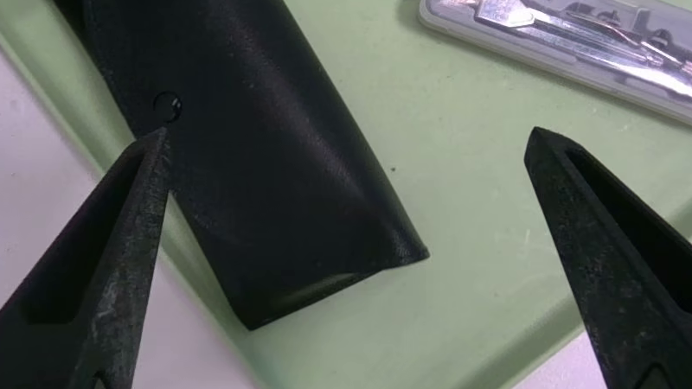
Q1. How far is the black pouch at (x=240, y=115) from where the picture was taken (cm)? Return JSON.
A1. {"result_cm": 17.8}

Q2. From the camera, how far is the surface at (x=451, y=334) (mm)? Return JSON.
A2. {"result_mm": 219}

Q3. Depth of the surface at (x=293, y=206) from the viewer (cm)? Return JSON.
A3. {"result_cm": 17.9}

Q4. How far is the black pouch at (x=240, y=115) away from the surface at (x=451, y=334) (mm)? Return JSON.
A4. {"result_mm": 115}

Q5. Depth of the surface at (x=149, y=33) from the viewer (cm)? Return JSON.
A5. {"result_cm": 17.9}

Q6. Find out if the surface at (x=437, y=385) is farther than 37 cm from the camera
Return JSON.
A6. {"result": false}

